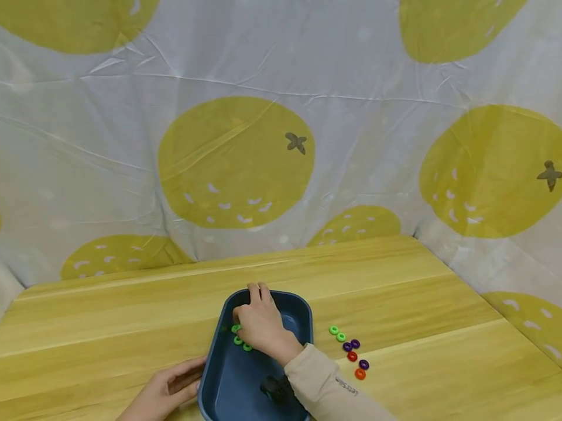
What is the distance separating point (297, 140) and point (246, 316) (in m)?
0.38

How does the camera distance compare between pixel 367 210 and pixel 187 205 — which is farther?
pixel 367 210

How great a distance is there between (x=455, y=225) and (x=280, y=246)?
454 mm

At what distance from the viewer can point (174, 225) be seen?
0.60 meters

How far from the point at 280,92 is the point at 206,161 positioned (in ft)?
0.64

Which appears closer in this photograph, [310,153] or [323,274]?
[310,153]

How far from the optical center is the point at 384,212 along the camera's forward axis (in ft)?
2.54

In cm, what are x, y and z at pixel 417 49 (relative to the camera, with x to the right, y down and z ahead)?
(25.8, -33.9, 53.6)

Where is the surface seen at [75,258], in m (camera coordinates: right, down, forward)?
(-0.445, 0.115, 0.582)

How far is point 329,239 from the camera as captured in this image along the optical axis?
2.542ft

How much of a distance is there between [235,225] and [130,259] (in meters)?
0.25

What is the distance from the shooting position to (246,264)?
701mm

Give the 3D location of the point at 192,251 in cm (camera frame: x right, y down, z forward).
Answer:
(-21.4, 11.1, 66.2)

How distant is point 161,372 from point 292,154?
0.48 metres

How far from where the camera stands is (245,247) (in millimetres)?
702

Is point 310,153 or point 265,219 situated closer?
point 310,153

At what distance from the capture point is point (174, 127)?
0.46m

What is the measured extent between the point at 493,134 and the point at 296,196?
443 mm

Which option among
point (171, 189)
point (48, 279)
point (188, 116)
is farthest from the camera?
point (48, 279)

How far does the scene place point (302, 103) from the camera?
528mm

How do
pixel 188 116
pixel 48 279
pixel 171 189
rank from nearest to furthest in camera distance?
pixel 188 116 < pixel 171 189 < pixel 48 279

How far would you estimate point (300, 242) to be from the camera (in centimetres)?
75.3

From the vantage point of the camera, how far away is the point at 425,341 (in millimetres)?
554
